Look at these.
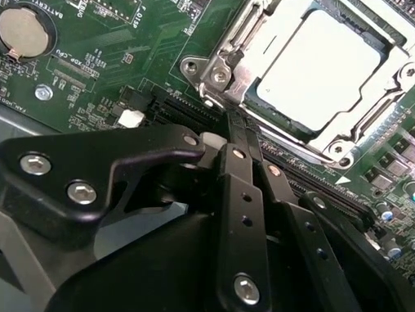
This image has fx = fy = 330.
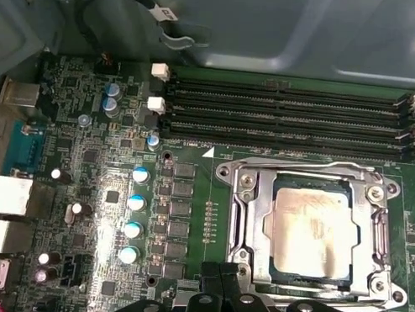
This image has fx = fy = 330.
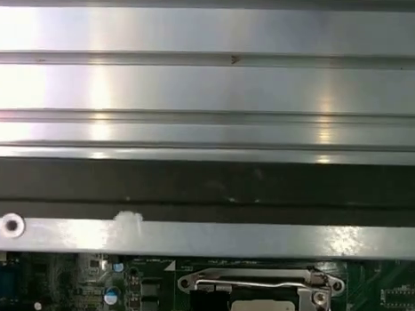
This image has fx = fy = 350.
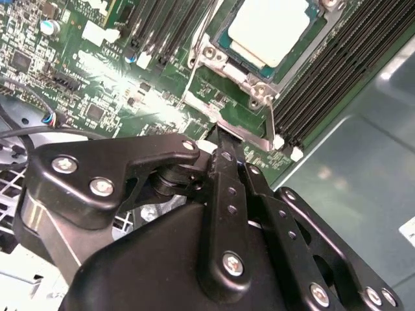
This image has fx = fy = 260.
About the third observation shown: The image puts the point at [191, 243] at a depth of 2.7 in.
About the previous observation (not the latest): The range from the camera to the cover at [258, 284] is 8.4 in.
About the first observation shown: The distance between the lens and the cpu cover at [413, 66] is 5.4 in.
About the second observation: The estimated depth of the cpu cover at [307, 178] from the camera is 7.3 in.
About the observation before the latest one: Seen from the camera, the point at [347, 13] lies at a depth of 9.9 in.
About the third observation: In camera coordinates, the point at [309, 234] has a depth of 2.7 in.
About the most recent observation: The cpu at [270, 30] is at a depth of 6.6 in.
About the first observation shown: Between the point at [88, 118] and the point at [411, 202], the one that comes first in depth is the point at [88, 118].
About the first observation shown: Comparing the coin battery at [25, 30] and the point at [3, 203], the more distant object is the coin battery at [25, 30].
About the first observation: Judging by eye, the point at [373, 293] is 3.5 in from the camera.
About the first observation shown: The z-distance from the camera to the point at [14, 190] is 2.6 in.
